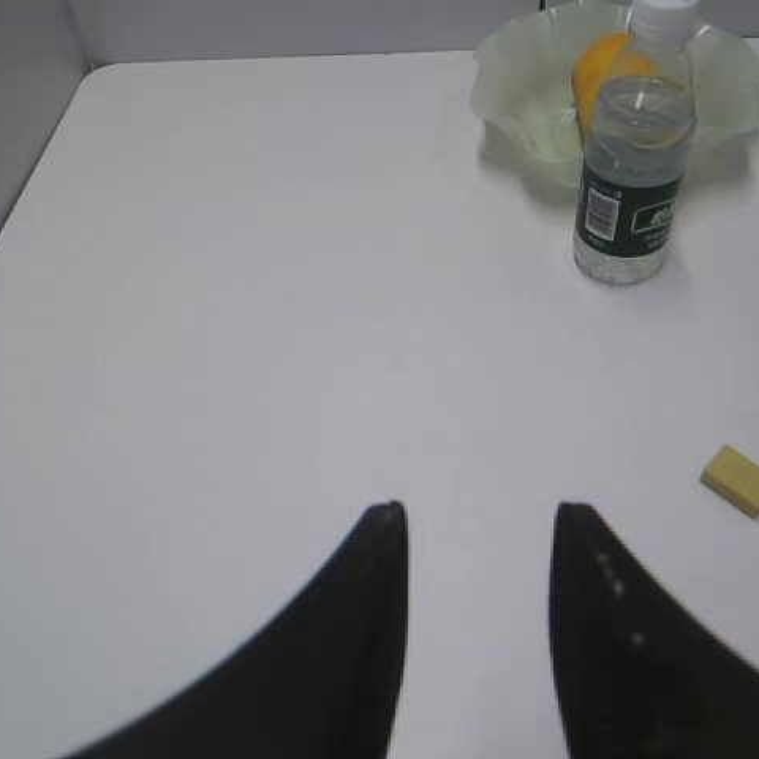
1. gripper to the bottle move?? left right up down fwd back
Right by 3.6in / up by 1.9in / forward by 13.0in.
2. Teleop check — nudging the hand 14in forward, would it still be short of the eraser? Yes or no?
No.
3. In the left-right direction, how far is the eraser from the fingers?
Right by 5.2in.
